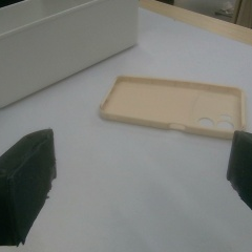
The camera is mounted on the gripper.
What's the overall length of the beige case located at column 171, row 103? (Unit: millimeters) Leave out the unit.
170

